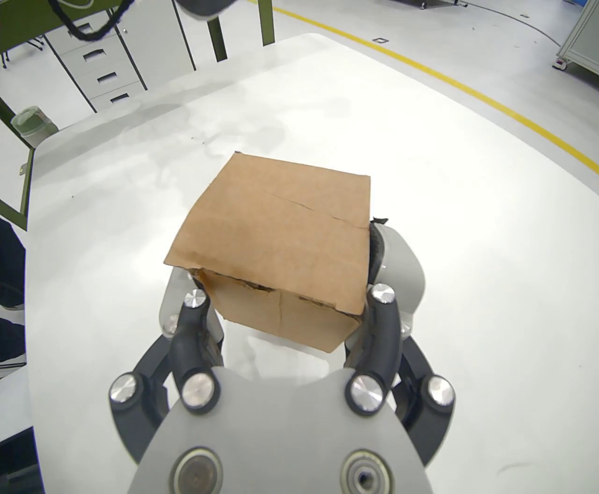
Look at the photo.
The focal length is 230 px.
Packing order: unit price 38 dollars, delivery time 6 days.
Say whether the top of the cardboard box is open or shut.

The top of the box is shut.

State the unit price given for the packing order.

38 dollars

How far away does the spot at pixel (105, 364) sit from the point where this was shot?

About 0.183 m

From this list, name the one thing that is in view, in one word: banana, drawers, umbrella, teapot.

Drawers

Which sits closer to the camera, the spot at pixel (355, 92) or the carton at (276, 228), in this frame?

The carton at (276, 228)

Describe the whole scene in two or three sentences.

A gray and black robotic gripper holds a brown cardboard box over a white tabletop. Behind the table are white drawers with a green frame on the left, and a pale floor with a yellow line running across it on the right.

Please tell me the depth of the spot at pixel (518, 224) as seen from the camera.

About 0.203 m

